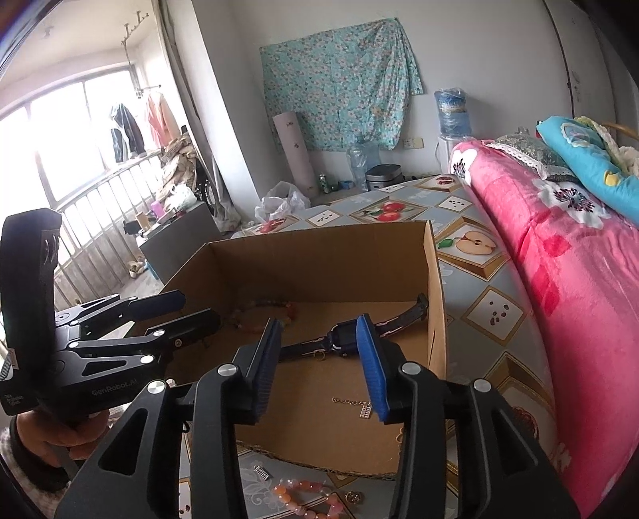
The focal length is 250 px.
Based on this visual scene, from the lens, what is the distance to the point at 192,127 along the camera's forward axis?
1532 mm

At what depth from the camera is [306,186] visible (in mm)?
2064

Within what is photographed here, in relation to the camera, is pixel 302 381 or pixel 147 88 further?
pixel 147 88

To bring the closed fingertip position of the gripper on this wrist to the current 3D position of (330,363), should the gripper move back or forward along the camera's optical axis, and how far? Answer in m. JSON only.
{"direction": "forward", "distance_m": 0.124}

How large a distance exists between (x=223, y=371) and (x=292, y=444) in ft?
0.574

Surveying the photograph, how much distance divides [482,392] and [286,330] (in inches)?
10.69

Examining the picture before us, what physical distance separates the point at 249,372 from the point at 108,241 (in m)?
2.671

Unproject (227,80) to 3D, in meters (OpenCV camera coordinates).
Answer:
(-0.679, -1.391, 1.388)

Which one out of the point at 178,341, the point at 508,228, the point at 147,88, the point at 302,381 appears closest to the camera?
the point at 178,341

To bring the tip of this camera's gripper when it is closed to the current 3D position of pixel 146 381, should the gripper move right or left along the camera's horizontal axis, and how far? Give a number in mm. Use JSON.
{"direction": "left", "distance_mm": 84}

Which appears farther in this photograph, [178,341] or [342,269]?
[342,269]

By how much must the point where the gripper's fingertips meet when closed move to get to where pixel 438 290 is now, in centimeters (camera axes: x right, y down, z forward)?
(8.5, -1.8, 2.9)

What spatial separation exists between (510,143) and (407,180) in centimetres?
146.6

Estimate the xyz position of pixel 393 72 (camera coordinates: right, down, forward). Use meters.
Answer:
(0.601, -1.505, 1.428)

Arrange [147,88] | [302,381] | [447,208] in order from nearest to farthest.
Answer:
[302,381], [447,208], [147,88]

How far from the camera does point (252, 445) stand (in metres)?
0.188

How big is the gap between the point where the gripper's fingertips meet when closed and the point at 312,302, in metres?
0.212

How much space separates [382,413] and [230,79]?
2.110m

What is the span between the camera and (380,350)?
90 millimetres

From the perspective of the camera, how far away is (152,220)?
1507mm

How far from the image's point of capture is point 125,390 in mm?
80

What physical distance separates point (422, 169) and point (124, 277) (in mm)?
3045

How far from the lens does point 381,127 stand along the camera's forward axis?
1.771 m

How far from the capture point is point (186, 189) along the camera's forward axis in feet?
5.253

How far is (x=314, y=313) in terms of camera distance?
322mm

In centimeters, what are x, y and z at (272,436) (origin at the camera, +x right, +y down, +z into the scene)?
(-4.3, 16.9, 19.6)

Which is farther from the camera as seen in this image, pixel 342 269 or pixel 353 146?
pixel 353 146
